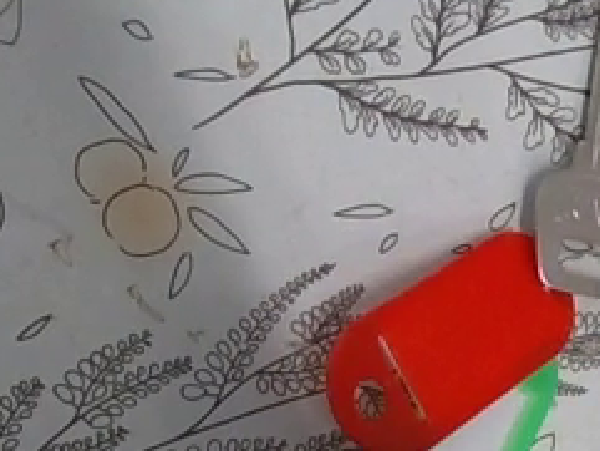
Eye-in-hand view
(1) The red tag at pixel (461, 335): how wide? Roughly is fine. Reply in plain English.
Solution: About 2 centimetres across.
